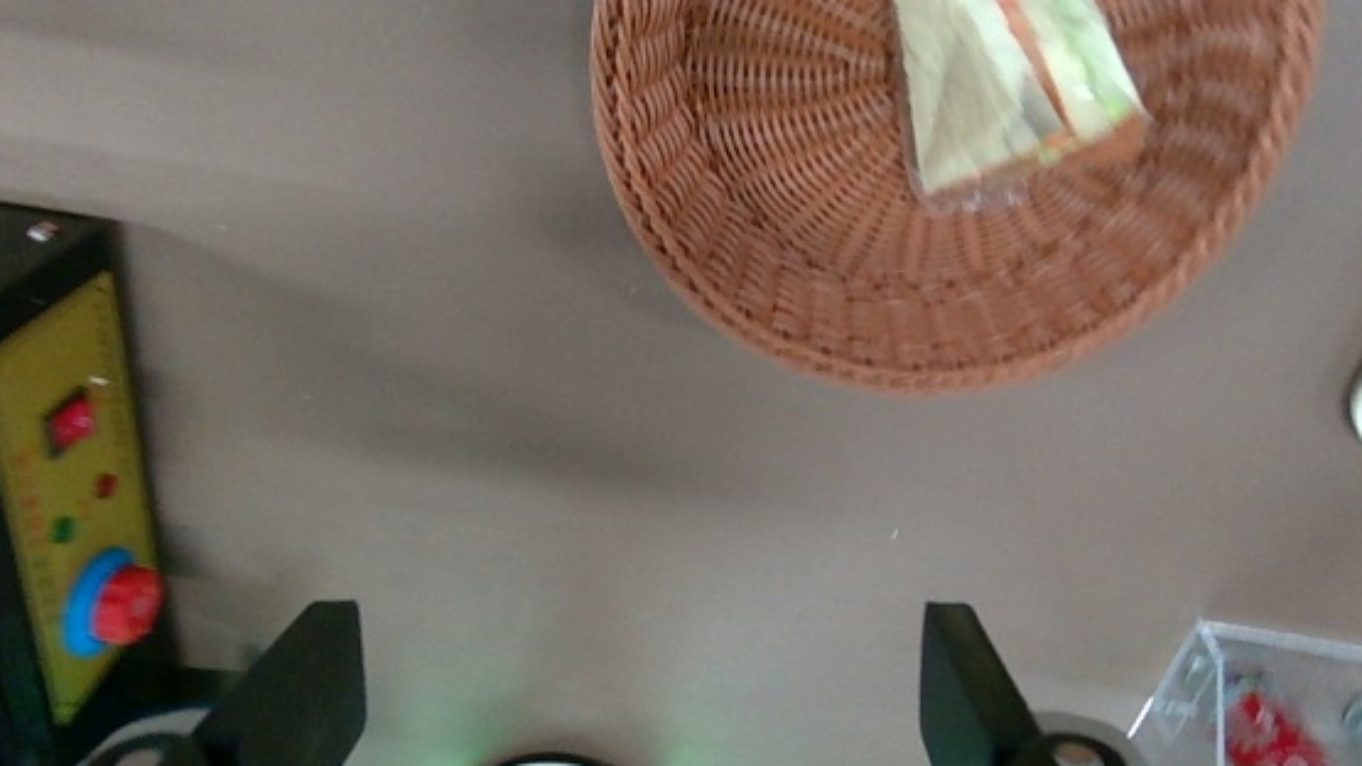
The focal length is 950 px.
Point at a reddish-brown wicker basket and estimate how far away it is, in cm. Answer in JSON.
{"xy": [744, 15], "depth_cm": 42.0}
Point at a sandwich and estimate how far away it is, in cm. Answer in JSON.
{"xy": [1017, 77], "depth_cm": 32.5}
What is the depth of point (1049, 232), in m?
0.458
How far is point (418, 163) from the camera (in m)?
0.471
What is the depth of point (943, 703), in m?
0.133
